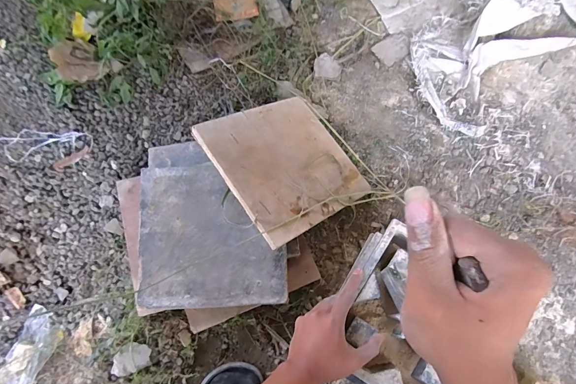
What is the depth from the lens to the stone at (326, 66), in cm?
67.8
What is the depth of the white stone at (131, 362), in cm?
55.9
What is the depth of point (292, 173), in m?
0.57
